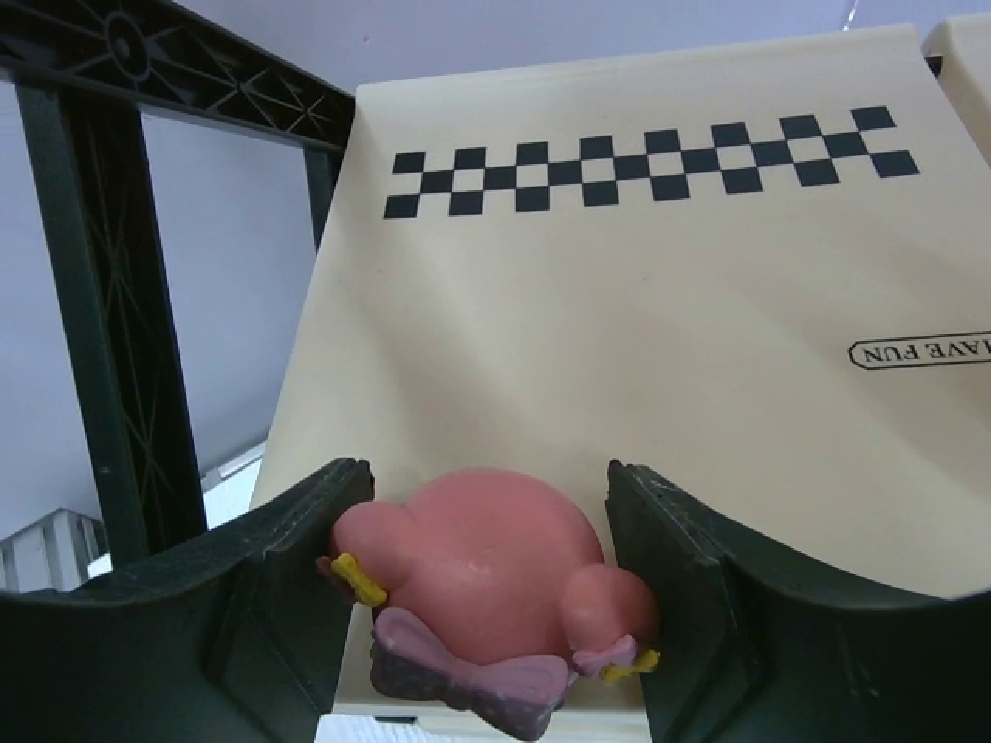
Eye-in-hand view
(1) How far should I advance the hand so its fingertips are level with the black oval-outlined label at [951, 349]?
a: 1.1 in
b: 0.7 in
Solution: a: 1.1 in
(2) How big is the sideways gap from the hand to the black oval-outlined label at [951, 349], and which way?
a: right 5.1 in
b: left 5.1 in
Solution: a: right 5.1 in
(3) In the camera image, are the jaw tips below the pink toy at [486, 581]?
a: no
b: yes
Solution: a: no
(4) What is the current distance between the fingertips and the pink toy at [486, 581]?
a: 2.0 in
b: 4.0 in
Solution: a: 2.0 in
